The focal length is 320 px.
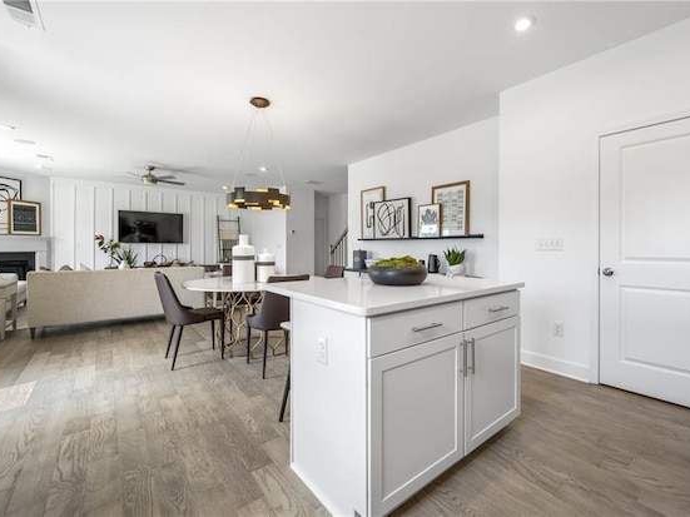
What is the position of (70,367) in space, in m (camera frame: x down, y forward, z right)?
(1.00, 3.11, -2.49)

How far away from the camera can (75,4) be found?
2063 millimetres

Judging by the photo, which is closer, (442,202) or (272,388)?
(272,388)

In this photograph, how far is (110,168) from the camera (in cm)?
637

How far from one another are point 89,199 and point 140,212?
0.98 meters

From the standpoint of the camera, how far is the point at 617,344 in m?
2.30

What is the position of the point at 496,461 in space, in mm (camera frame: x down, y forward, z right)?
(1024, 1577, 771)

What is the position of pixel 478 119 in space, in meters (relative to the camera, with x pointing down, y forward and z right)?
(-1.62, 3.65, 1.58)

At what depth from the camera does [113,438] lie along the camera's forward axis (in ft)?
6.32

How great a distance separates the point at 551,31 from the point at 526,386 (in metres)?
2.59

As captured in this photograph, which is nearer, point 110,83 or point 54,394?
point 54,394

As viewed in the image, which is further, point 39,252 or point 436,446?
point 39,252

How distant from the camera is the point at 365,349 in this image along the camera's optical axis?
112 cm

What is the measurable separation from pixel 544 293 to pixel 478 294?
1646 millimetres

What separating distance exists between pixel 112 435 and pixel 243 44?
2.69m

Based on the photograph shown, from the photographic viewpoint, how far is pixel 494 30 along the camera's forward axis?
2145 mm

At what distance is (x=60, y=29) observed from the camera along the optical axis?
91.0 inches

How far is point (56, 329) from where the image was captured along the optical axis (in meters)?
4.57

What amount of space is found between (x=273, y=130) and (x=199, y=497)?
3.82 m

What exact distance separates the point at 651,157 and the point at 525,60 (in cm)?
117

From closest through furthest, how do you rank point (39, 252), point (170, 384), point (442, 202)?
point (170, 384) < point (442, 202) < point (39, 252)

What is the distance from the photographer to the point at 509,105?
295 cm

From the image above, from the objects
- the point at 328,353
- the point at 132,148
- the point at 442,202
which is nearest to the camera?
the point at 328,353
